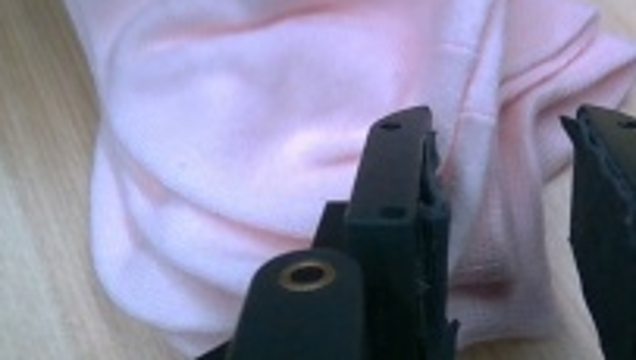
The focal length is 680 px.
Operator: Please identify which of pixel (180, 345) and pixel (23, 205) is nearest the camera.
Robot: pixel (180, 345)
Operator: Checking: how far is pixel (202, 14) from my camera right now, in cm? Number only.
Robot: 10
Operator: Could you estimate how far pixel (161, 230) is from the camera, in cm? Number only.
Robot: 10
